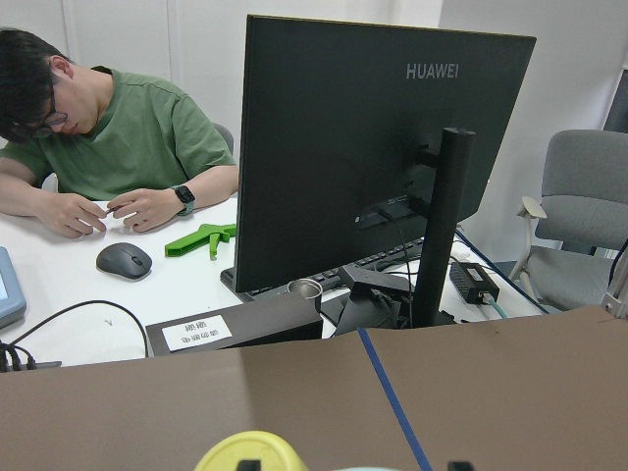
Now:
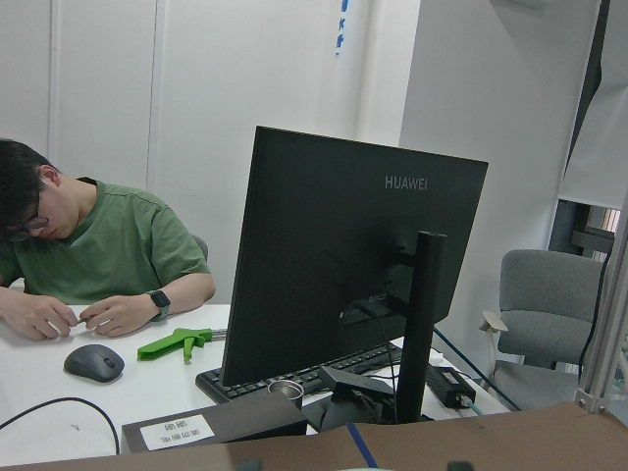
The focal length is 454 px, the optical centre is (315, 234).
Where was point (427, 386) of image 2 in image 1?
[449, 283]
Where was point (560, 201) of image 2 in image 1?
[625, 72]
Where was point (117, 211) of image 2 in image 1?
[135, 102]
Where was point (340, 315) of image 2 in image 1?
[355, 219]
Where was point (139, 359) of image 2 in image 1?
[167, 255]
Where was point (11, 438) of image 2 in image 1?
[51, 332]
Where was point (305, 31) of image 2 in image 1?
out of view
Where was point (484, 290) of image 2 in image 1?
[527, 173]
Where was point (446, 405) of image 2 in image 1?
[468, 301]
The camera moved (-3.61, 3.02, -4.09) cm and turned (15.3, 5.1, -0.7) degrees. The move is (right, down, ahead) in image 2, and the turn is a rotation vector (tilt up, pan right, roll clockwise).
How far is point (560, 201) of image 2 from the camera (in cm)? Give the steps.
Same point in image 1: (625, 72)
Lens distortion: small
Corrected for the turn = (625, 72) rotated by (-15.3, -5.1, 0.7) degrees = (556, 208)
Shift in y = 208 − 201 = 7 px, too small to triangulate
Depth by eye ≈ 222.2 cm
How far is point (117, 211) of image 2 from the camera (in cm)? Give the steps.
Same point in image 1: (135, 102)
Lens distortion: small
Corrected for the turn = (135, 102) rotated by (-15.3, -5.1, 0.7) degrees = (96, 222)
Shift in x = 96 − 117 = -21 px
Pixels from centre = 96 − 315 = -219 px
Depth = (focal length × move right − pixels from centre × move ahead) ÷ shift = (454 × (-3.61) − (-219) × (-4.09)) ÷ (-21) = (-1638.94 − 895.71) ÷ (-21) = -2534.65 ÷ (-21) = 120.7 cm
